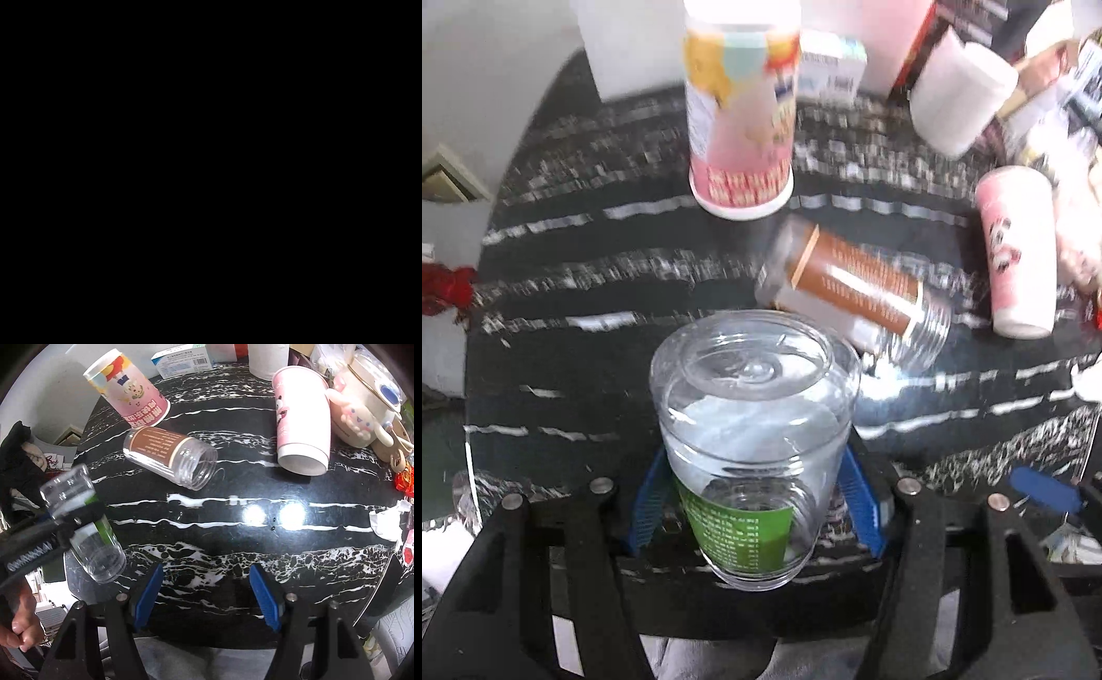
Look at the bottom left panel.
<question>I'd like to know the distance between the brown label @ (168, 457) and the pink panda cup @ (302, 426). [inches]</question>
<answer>approx 5.8 in</answer>
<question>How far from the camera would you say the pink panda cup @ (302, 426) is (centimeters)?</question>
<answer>The pink panda cup @ (302, 426) sits about 12.0 cm away.</answer>
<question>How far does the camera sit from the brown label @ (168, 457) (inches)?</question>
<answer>It's roughly 6.2 in from the lens.</answer>
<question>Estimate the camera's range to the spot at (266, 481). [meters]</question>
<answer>I'd say 0.188 m.</answer>
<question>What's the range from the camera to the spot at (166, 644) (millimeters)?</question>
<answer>The depth is 196 mm.</answer>
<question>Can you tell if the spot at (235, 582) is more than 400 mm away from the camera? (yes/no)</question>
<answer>no</answer>
